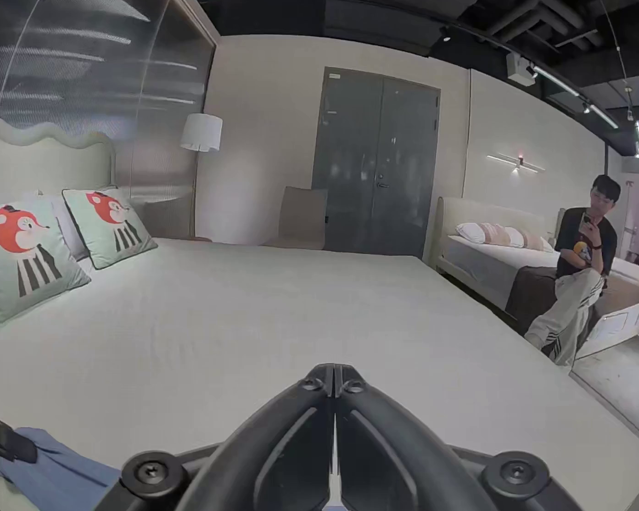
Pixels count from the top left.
Query: The spot at (469, 182) is how far from the camera?
A. 4.5 meters B. 2.8 meters
Result: B. 2.8 meters
Query: The spot at (493, 215) is how far from the camera?
A. 4.9 meters B. 2.7 meters C. 1.5 meters D. 0.8 meters
Result: B. 2.7 meters
Query: The spot at (348, 30) is how far from the camera?
A. 1.5 meters B. 2.3 meters C. 5.5 meters D. 3.5 meters
Result: B. 2.3 meters
